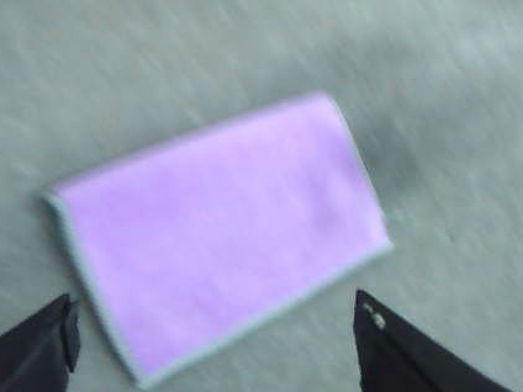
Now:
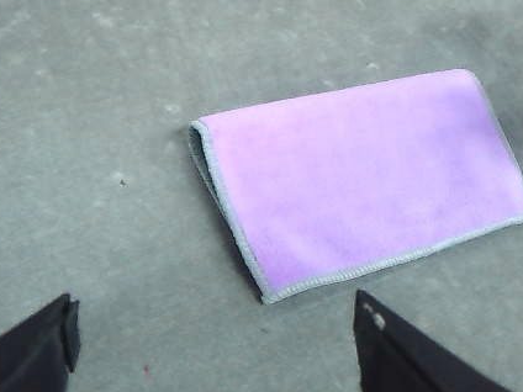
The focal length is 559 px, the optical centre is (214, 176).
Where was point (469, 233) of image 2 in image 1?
[332, 269]
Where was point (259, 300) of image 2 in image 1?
[134, 385]
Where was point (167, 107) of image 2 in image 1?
[20, 169]
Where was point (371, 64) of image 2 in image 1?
[235, 87]
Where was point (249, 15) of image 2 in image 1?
[107, 40]
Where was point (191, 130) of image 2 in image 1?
[49, 205]
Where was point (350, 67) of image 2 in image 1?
[217, 94]
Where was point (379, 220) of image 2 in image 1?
[249, 272]
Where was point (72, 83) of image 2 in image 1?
out of view
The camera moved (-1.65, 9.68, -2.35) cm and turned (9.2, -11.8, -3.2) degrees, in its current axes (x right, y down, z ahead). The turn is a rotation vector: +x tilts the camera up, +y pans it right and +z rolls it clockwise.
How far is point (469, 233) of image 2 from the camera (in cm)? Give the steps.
In image 1: (332, 269)
Lens distortion: small
Without the rotation = (332, 269) rotated by (-9.2, 11.8, 3.2) degrees = (459, 386)
Parallax in y = 386 - 233 = 153 px
Pixels from centre = 386 - 176 = 210 px
Depth = (focal length * move down - pixels from centre * move ahead) / parallax = (559 * 9.68 - 210 * (-2.35)) / 153 = (5411.12 - (-493.5)) / 153 = 5904.62 / 153 = 38.6 cm
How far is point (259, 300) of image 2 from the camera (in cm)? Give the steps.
In image 1: (134, 385)
Lens distortion: small
Without the rotation = (134, 385) rotated by (-9.2, 11.8, 3.2) degrees = (233, 490)
Parallax in y = 490 - 300 = 190 px
Pixels from centre = 490 - 176 = 314 px
Depth = (focal length * move down - pixels from centre * move ahead) / parallax = (559 * 9.68 - 314 * (-2.35)) / 190 = (5411.12 - (-737.9)) / 190 = 6149.02 / 190 = 32.4 cm
